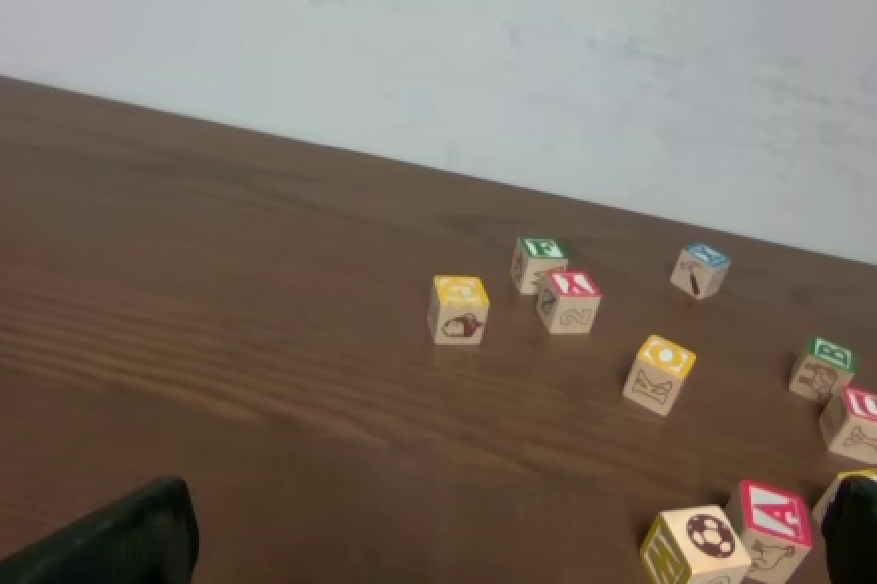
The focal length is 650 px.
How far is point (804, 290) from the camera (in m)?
0.557
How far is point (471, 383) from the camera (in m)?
0.366
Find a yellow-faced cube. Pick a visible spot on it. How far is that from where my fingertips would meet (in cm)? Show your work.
Where the fingertips would meet: pixel (498, 515), depth ≈ 9.5 cm
Yellow-faced cube: pixel (662, 363), depth ≈ 36.9 cm
Ahead = object depth − fingertip depth = 36.9 − 9.5 = 27.4 cm
Right of the fingertips ≈ 9.0 cm
Down from the fingertips ≈ 1.0 cm
Distance = √(ahead² + right² + down²) = √(27.4² + 9.0² + 1.0²) = 28.9 cm
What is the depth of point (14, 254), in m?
0.378
